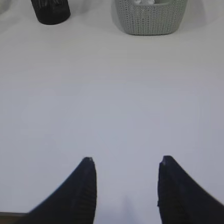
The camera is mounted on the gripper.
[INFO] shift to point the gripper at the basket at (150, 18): right 2.2 inches; up 1.3 inches
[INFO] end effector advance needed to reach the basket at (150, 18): 16.9 inches
